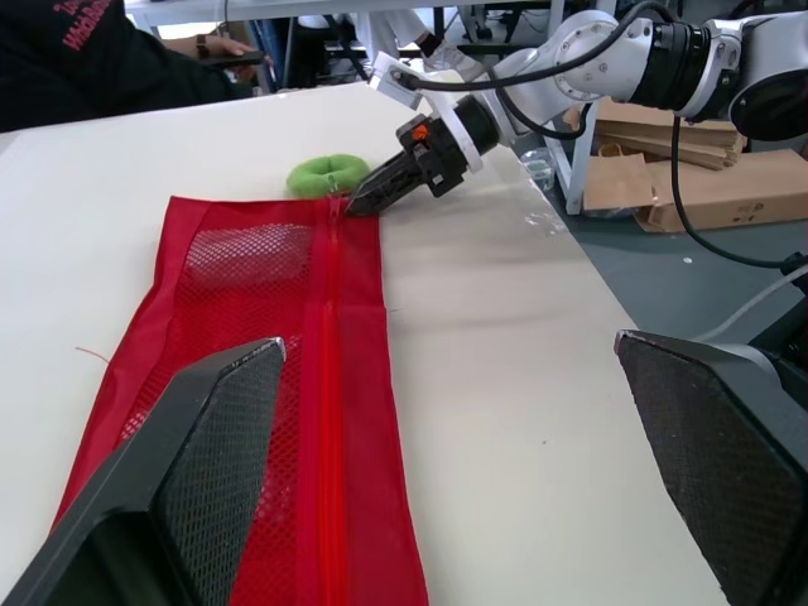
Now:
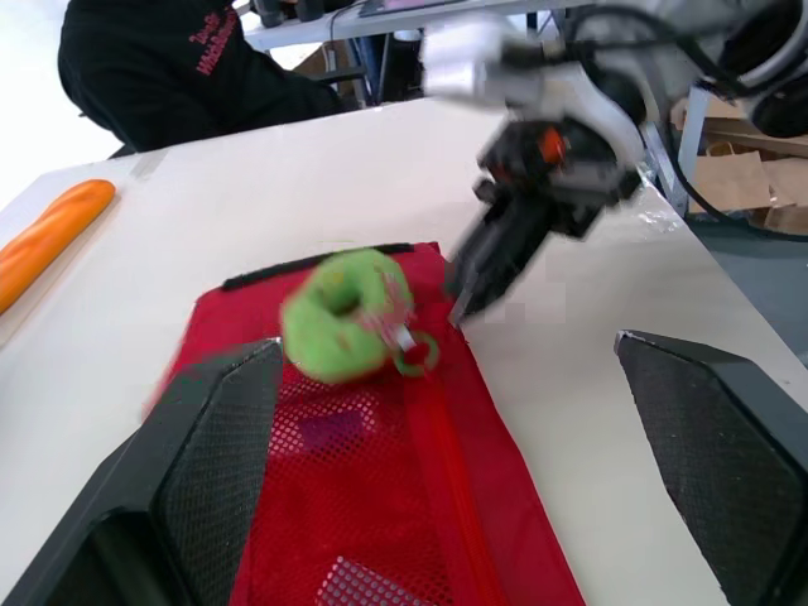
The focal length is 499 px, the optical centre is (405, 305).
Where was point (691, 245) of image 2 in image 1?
[569, 246]
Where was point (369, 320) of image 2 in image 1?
moved
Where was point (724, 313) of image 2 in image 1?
[597, 315]
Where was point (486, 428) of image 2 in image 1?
[359, 445]
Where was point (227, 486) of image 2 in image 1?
on the gripper
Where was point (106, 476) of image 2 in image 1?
on the gripper
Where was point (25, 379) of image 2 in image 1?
out of view
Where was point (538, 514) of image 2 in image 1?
[408, 536]
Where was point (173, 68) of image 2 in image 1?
[32, 38]
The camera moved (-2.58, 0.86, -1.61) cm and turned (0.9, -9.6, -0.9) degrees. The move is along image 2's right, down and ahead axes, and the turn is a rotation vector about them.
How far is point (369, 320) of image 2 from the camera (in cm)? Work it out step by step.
In image 1: it moved, so can't triangulate
Depth by eye ≈ 25.7 cm
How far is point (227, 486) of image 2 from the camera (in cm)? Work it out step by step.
In image 1: it moves with the camera, so can't triangulate
Depth by eye ≈ 7.3 cm
